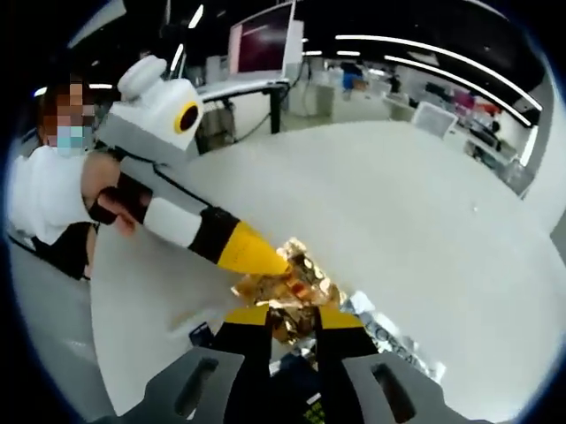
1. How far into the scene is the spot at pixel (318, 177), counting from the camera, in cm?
27.5 cm.
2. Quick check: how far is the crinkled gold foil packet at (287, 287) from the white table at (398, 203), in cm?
20.3 cm.
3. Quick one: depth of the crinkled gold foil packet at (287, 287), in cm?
12.0 cm.
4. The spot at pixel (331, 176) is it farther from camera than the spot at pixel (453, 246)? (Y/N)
Y.
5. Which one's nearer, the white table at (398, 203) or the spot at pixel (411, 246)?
The spot at pixel (411, 246).
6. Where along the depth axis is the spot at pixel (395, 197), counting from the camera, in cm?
24.7 cm.
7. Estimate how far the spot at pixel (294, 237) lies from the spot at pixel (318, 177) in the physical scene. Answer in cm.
12.4 cm.
